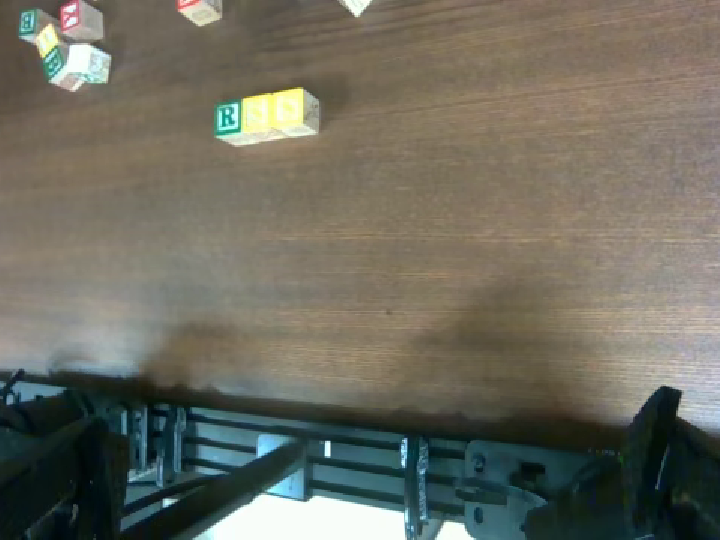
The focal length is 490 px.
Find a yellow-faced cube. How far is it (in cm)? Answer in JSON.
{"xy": [297, 104], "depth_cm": 40.2}
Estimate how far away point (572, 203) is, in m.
0.343
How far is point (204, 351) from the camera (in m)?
0.470
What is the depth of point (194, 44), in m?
0.491
